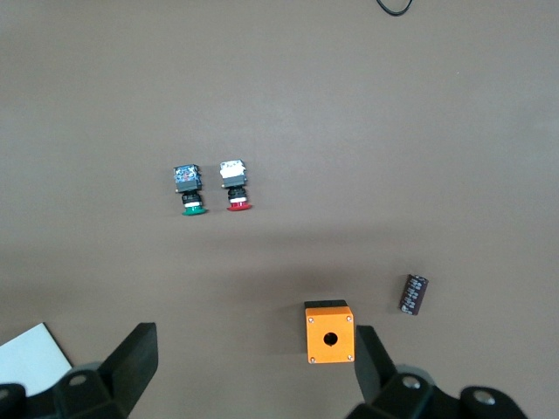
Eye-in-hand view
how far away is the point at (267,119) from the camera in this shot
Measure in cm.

54.8 cm.

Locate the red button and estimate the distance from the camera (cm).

(236,184), 53.2 cm

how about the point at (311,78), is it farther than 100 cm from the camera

No.

